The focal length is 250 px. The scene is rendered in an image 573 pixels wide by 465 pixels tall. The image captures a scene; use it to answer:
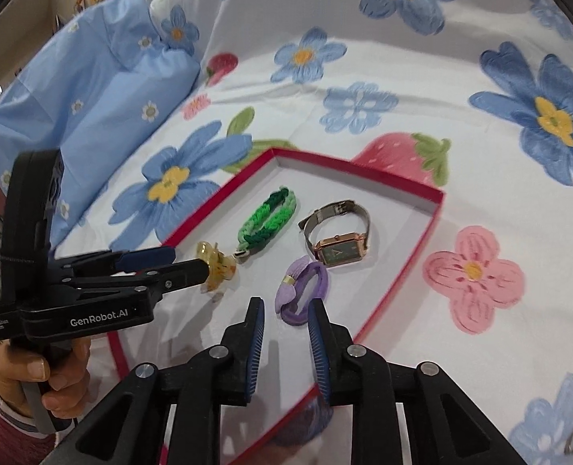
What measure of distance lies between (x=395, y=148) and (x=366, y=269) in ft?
0.473

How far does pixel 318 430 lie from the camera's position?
113mm

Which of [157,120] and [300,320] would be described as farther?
[157,120]

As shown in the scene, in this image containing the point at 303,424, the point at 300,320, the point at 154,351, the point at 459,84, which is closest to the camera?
the point at 303,424

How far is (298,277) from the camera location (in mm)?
178

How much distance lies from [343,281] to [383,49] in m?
0.364

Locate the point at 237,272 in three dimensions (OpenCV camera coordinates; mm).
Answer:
(-45, 36, 220)

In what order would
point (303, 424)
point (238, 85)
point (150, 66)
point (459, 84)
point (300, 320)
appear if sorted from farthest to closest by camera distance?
point (150, 66) → point (238, 85) → point (459, 84) → point (300, 320) → point (303, 424)

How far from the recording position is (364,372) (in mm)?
67

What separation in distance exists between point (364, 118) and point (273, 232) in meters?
0.200

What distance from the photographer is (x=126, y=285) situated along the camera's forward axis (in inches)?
4.73

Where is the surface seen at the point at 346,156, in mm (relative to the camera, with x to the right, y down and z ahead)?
(70, -88, 271)

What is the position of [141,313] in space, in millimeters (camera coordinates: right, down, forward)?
(-76, 42, 109)

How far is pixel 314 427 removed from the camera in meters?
0.115

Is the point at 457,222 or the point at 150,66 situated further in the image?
the point at 150,66

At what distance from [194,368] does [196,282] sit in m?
0.108

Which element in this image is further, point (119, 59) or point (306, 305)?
point (119, 59)

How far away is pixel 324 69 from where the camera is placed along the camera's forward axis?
1.106ft

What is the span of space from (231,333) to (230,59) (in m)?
0.591

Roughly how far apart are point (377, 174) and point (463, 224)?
87 millimetres

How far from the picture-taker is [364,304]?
161mm

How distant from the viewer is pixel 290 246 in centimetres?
21.9

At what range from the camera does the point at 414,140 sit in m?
0.226
